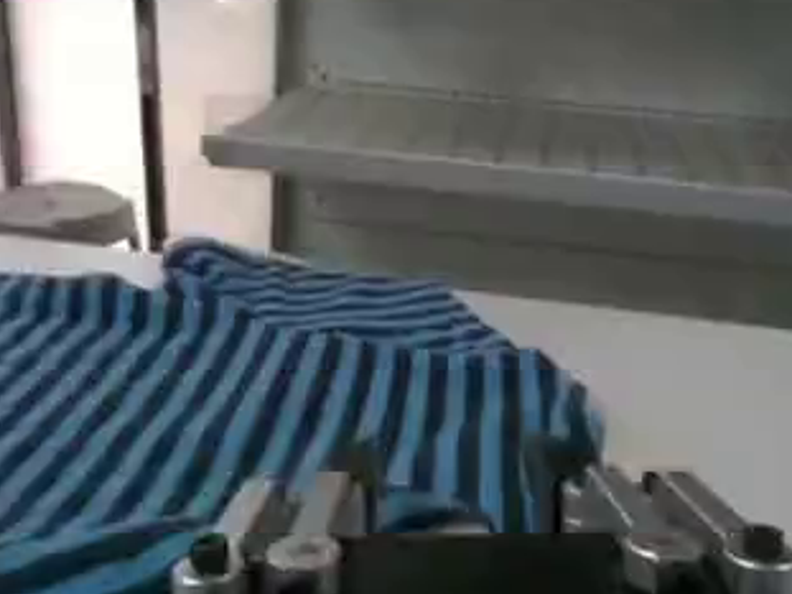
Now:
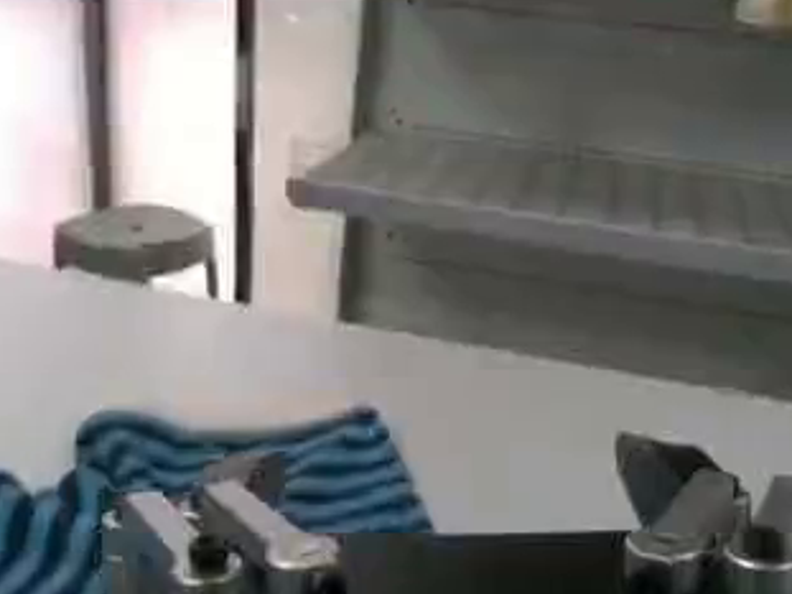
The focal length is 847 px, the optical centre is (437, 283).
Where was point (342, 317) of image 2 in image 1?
hidden
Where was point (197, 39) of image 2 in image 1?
[98, 1]
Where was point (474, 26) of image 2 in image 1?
out of view
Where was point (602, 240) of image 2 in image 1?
[540, 186]
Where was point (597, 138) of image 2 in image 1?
[531, 86]
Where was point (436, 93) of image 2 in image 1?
[361, 45]
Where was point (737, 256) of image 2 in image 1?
[680, 195]
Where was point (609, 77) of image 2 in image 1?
[541, 21]
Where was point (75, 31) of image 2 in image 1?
out of view
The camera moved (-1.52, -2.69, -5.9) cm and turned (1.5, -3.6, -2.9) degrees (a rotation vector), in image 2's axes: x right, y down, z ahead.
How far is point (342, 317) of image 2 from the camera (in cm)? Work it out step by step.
In image 1: hidden, so can't triangulate
Depth ≈ 154.8 cm
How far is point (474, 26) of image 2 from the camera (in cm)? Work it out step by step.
In image 1: out of view, so can't triangulate
Depth ≈ 135.4 cm
